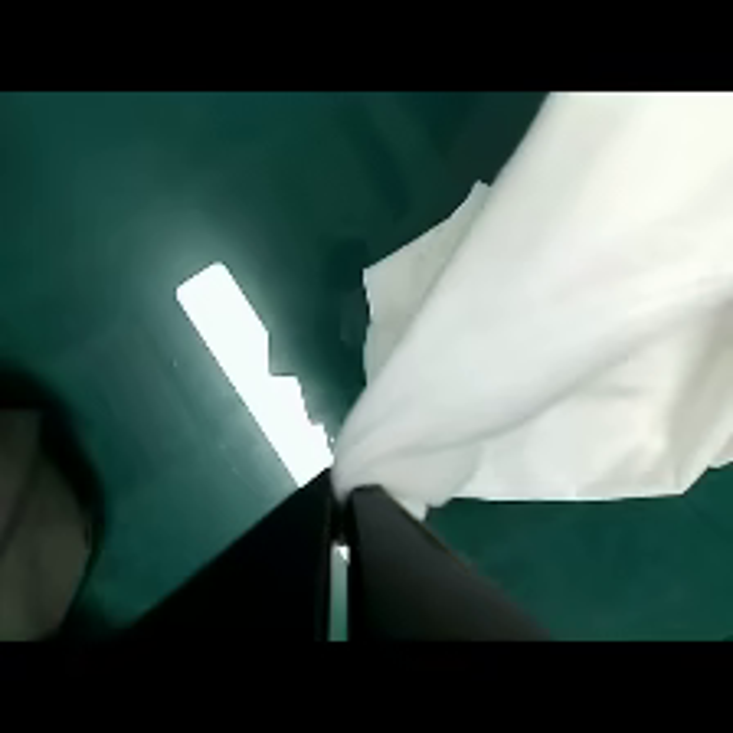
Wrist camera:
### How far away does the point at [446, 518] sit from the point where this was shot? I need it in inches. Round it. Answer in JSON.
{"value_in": 16}

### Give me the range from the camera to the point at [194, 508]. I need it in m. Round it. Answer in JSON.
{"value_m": 0.40}

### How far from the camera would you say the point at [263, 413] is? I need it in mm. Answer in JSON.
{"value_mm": 394}

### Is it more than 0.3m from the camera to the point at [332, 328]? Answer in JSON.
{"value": true}

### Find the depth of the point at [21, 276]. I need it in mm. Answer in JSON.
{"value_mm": 393}

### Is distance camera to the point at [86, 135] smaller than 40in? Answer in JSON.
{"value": true}

